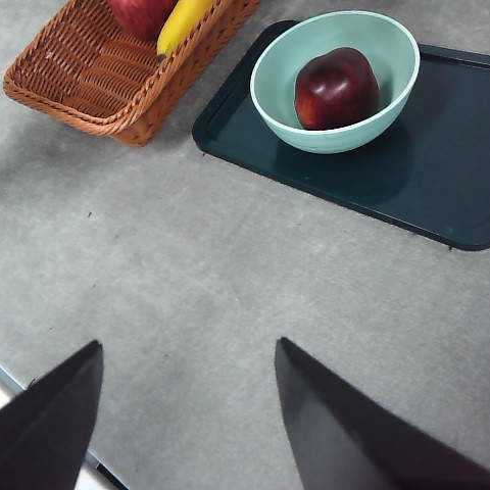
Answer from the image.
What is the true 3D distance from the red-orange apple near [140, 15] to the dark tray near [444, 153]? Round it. Looks like 32 centimeters.
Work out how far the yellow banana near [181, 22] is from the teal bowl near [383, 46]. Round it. Best guess: 19 centimeters.
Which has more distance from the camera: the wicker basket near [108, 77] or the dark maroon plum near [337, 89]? The more distant is the wicker basket.
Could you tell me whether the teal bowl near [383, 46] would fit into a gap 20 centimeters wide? Yes.
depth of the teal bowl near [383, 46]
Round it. Approximately 35 centimeters.
